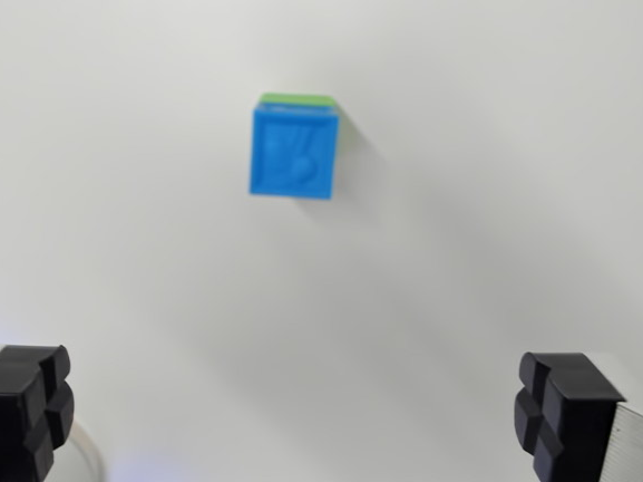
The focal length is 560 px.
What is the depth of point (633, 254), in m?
0.49
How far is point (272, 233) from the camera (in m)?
0.48
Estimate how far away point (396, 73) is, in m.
0.45
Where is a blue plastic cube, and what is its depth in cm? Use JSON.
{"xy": [293, 125], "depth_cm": 35.4}
